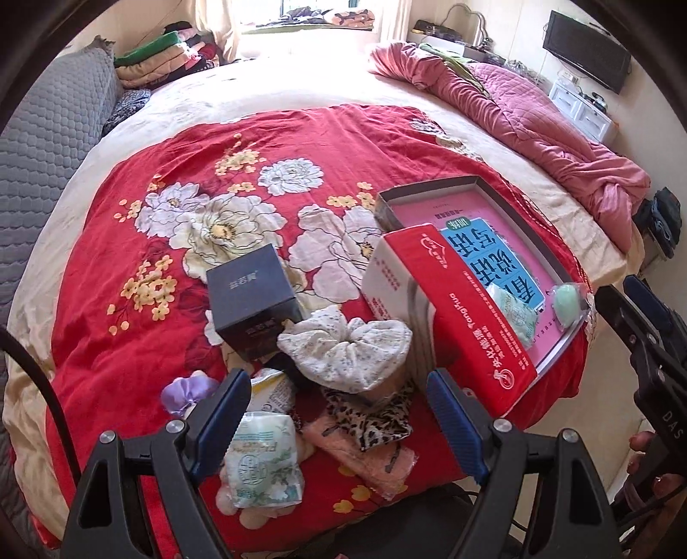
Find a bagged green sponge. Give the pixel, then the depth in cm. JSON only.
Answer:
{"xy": [567, 301], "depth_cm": 26.2}

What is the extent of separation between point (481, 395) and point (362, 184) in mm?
343

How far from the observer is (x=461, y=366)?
17.3 centimetres

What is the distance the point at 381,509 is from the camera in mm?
199

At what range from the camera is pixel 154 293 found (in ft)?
0.883

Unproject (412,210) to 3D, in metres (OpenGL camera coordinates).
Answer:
(0.103, 0.130, -0.352)

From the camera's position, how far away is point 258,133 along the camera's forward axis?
1.475 ft

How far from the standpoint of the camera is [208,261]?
0.988ft

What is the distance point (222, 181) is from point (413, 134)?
1.341 feet

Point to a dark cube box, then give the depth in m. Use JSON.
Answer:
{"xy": [249, 301], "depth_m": 0.209}

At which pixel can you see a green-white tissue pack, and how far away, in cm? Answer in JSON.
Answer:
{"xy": [518, 316], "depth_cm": 25.0}

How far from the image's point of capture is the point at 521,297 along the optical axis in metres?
0.299

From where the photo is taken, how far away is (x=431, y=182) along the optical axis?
14.07 inches

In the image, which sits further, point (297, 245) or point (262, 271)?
point (297, 245)

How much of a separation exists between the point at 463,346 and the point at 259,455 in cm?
16.2

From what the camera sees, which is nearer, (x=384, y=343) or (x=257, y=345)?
(x=384, y=343)

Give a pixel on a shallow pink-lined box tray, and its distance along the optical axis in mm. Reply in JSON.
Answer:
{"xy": [551, 260], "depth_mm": 317}

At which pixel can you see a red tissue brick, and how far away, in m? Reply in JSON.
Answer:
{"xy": [468, 318], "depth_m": 0.186}

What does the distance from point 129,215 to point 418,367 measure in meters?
0.499

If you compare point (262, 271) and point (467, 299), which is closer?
point (467, 299)

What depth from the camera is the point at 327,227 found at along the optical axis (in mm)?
323

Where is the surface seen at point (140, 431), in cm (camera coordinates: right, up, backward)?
(-21.0, -13.7, -19.0)
